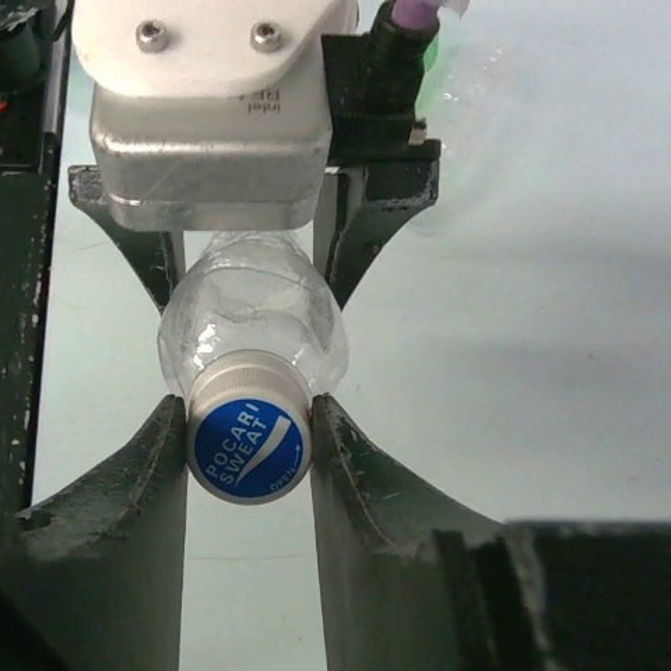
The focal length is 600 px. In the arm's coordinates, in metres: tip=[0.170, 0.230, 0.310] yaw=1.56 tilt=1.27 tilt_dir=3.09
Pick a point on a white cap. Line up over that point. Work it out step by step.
White cap: pixel (250, 392)
Going straight down, the gripper lands at: (250, 408)
Gap right in the picture ≈ -0.002 m
Gap up in the picture ≈ -0.002 m
Picture right, in the arm's axes = (cos(yaw), sin(yaw)) = (cos(1.56), sin(1.56)) = (0.011, 1.000)
Picture up, in the arm's axes = (-sin(yaw), cos(yaw)) = (-1.000, 0.011)
Move = gap right · picture right + gap up · picture up = -0.002 · (0.011, 1.000) + (-0.002) · (-1.000, 0.011) = (0.002, -0.002) m
Target = tip + move = (0.170, 0.230) + (0.002, -0.002) = (0.172, 0.228) m
Length of the move = √(0.002² + (-0.002)²) = 0.003 m
Lined up already (within 0.02 m)? 0.003 < 0.02, so yes
